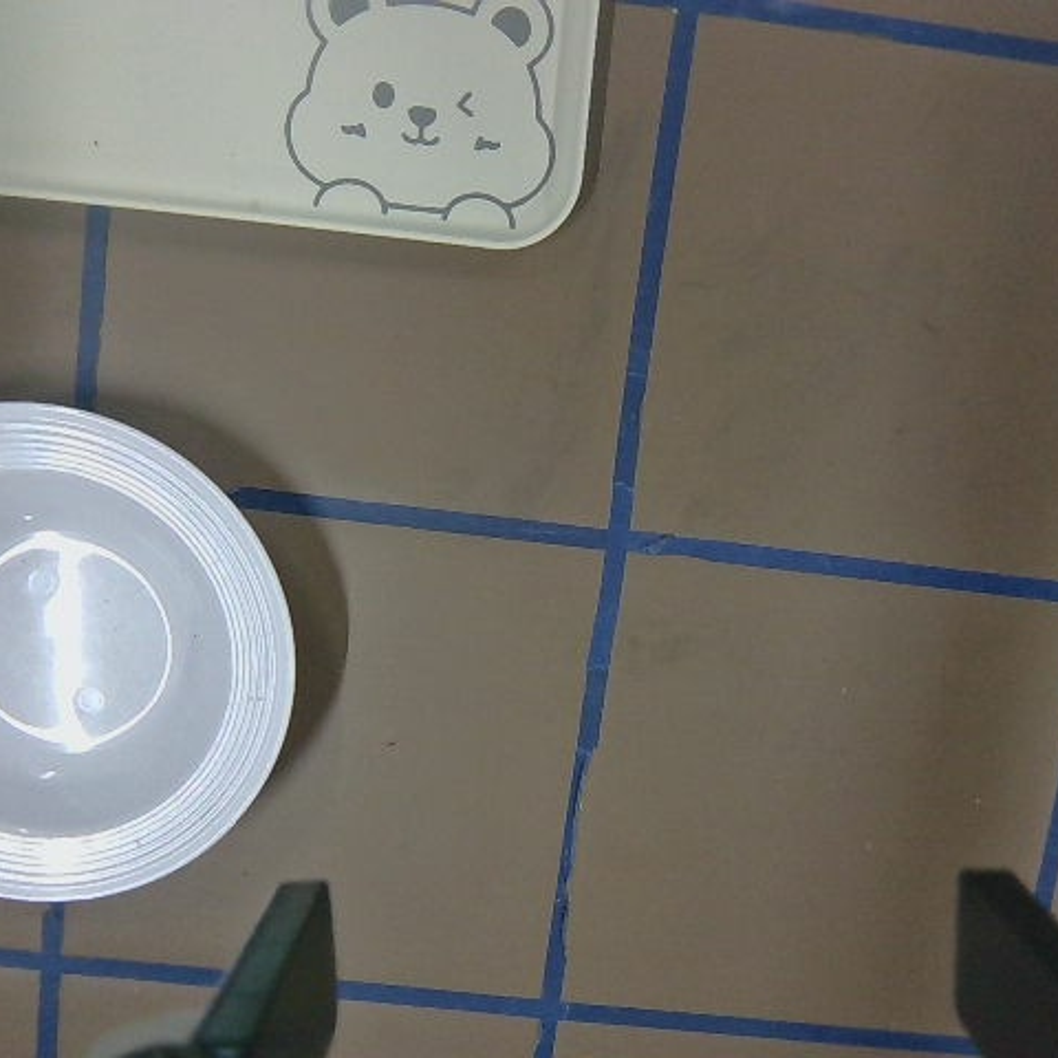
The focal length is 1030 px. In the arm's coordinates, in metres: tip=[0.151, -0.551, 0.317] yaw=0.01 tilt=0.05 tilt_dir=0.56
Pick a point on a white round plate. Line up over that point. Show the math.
White round plate: at (76, 633)
Where the gripper would land: (563, 593)
Error right in the picture ≈ -0.223 m
Error up in the picture ≈ -0.011 m
Picture right, in the arm's axes = (cos(yaw), sin(yaw)) = (cos(0.01), sin(0.01)) = (1.000, 0.010)
Picture up, in the arm's axes = (-sin(yaw), cos(yaw)) = (-0.010, 1.000)
Move = error right * picture right + error up * picture up = -0.223 * (1.000, 0.010) + (-0.011) * (-0.010, 1.000) = (-0.223, -0.013) m
Target = tip + move = (0.151, -0.551) + (-0.223, -0.013) = (-0.072, -0.564) m
Distance to move = sqrt((-0.223)^2 + (-0.013)^2) = 0.223 m
Lined up to begin with (within 0.02 m)? 0.223 >= 0.02, so no
